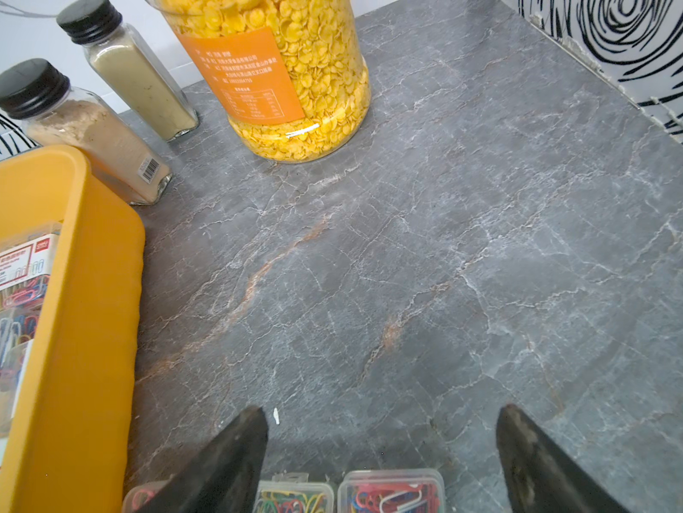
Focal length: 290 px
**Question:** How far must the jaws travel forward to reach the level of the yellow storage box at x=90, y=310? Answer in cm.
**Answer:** 7.4 centimeters.

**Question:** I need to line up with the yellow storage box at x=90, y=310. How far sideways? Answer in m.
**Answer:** Left by 0.174 meters.

